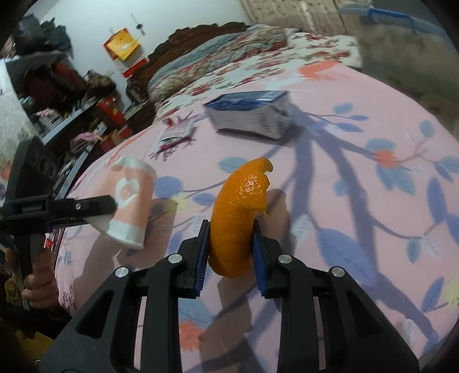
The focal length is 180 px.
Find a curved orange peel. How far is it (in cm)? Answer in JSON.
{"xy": [238, 218], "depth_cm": 10.0}
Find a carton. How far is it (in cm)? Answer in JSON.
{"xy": [250, 113], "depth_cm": 19.0}
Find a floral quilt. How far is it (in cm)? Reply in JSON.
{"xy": [218, 60], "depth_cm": 120.7}
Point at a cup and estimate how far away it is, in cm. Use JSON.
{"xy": [126, 204], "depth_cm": 14.9}
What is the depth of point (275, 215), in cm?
13.9
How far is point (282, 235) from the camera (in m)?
0.126
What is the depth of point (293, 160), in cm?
17.0
